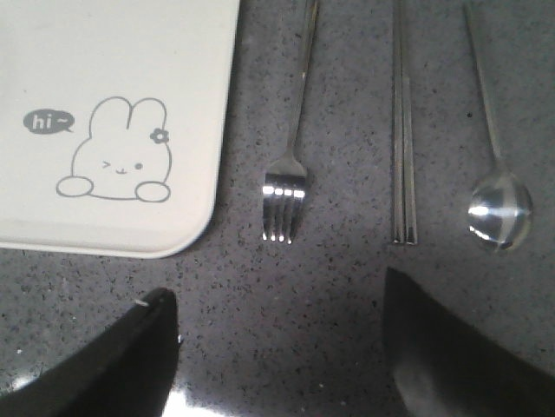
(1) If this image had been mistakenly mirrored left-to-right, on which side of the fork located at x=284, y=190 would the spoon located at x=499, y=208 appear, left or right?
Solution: left
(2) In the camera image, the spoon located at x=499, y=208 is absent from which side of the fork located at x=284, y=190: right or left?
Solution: left
